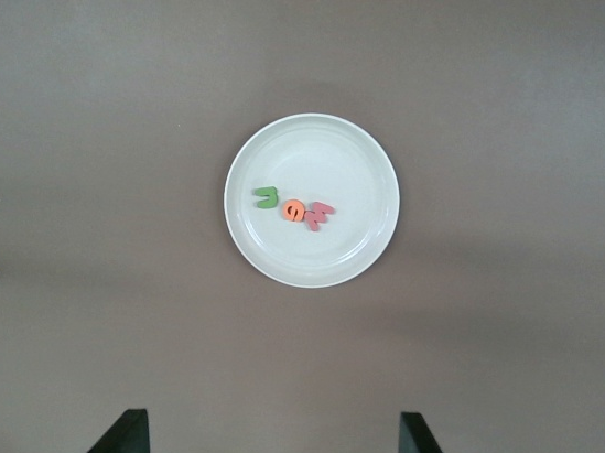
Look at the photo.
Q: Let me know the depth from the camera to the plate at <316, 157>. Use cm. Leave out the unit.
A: 48.6
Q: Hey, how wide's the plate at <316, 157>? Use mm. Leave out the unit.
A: 198
